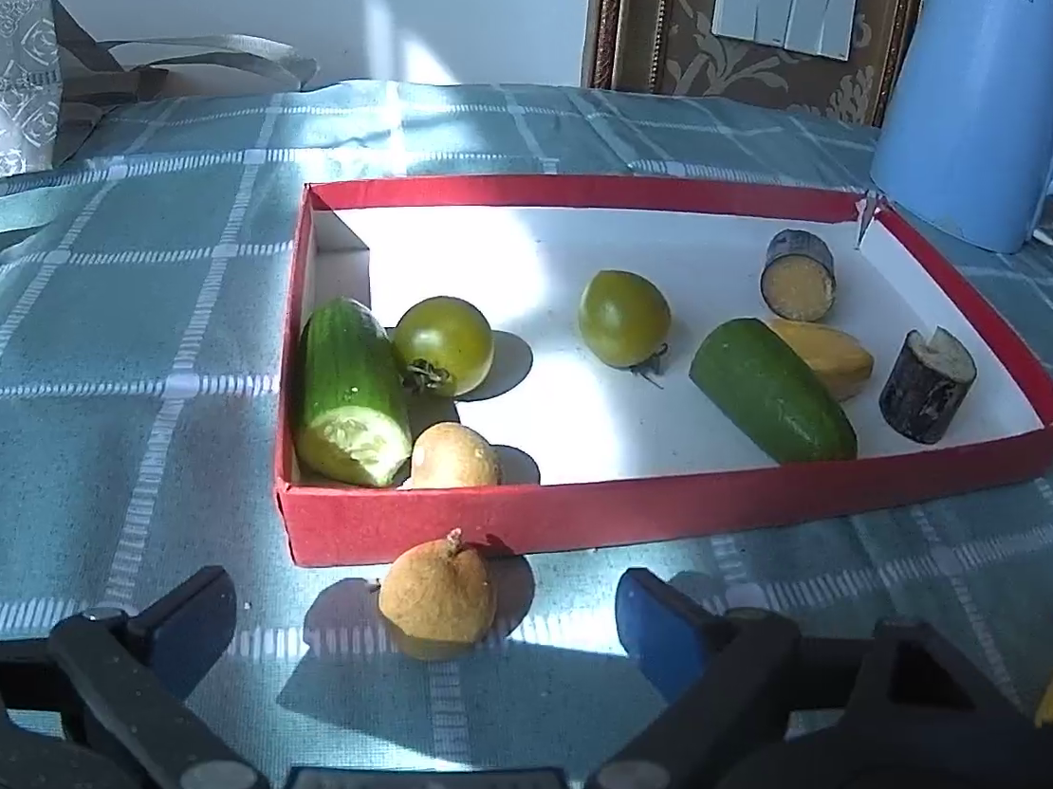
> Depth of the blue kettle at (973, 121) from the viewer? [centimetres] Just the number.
36.4
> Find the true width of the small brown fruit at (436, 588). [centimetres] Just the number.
2.7
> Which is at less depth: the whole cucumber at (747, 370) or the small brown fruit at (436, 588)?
small brown fruit
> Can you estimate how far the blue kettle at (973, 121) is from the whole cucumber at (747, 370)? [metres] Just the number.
0.373
